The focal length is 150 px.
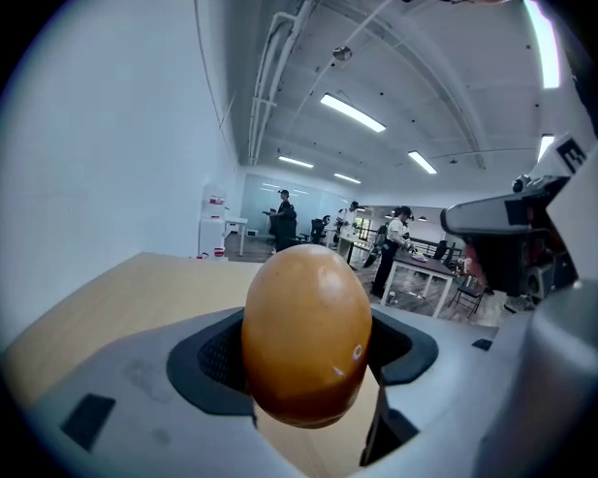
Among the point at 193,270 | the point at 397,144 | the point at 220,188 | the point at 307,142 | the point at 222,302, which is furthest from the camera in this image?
the point at 307,142

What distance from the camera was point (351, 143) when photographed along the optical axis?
370.9cm

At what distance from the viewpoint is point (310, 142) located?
4.20 metres

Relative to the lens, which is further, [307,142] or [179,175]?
[307,142]

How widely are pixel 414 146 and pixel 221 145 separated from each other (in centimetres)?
443.8

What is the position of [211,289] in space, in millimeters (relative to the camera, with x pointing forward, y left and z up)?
(480, 320, -186)

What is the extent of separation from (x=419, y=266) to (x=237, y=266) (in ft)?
5.83

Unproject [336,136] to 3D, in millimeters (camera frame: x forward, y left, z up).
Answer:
(3555, -1063, 2925)

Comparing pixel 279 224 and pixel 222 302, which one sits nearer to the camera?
pixel 222 302

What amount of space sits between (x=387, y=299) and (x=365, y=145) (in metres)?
4.12

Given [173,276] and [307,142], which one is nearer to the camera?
[173,276]

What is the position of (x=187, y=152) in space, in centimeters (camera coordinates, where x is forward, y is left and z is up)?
(91.3, 90.6, 69.1)

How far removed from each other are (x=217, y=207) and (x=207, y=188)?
0.839 feet

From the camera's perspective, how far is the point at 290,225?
238.7cm

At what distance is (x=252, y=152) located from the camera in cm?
362.0

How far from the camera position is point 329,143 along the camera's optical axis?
4.04 metres

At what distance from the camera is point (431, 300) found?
6.271ft

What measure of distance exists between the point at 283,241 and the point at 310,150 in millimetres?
4248

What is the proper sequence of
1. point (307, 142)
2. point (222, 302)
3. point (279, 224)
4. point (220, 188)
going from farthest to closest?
point (307, 142) > point (279, 224) > point (220, 188) > point (222, 302)

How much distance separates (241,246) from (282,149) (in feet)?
12.19

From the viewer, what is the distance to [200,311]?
1.149 ft

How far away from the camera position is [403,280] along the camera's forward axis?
2.75 metres

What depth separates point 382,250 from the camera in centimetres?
197.3
